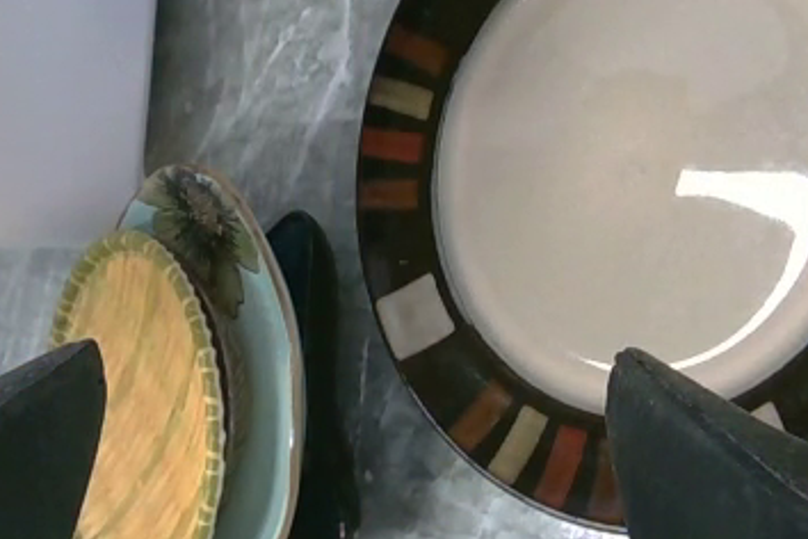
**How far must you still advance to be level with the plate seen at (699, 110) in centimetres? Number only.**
12.5

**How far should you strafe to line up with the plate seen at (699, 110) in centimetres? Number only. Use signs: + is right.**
10.1

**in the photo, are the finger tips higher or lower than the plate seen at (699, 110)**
lower

